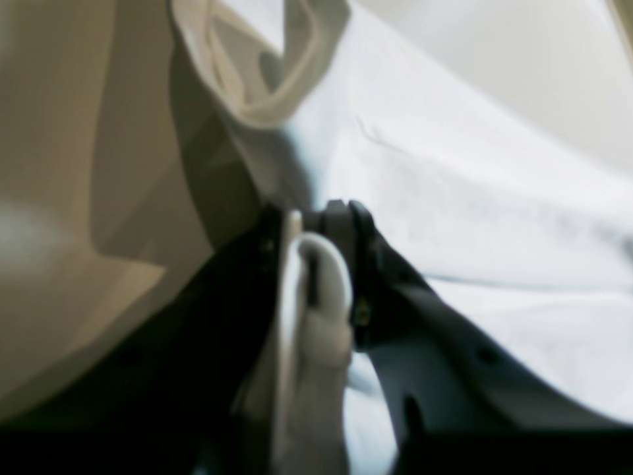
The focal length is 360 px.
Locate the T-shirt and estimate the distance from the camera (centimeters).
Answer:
(312, 291), 9.6 centimeters

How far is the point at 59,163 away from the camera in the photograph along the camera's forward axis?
89 mm

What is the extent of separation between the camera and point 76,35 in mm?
97

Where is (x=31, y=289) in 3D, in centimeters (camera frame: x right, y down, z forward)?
(-6.6, 1.2, 8.1)

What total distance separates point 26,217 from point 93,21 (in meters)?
0.061

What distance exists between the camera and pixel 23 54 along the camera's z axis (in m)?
0.089

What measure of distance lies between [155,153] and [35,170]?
0.096 ft

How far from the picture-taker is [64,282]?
85mm

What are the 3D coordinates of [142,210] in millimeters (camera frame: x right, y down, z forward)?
(-48, -7, 98)

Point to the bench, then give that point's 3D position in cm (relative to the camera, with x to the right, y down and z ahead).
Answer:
[16,165], at (-7.2, -1.7, 8.4)

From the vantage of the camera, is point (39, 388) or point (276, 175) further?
point (276, 175)

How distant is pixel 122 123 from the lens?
0.101m

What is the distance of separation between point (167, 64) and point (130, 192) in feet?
0.145

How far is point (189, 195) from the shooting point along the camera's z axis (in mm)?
107

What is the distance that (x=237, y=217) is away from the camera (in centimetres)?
11.1

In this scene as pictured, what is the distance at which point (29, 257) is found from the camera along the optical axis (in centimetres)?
8.2

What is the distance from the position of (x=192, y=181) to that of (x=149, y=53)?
42mm

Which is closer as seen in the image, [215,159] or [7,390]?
[7,390]

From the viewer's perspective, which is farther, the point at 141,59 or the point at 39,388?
the point at 141,59
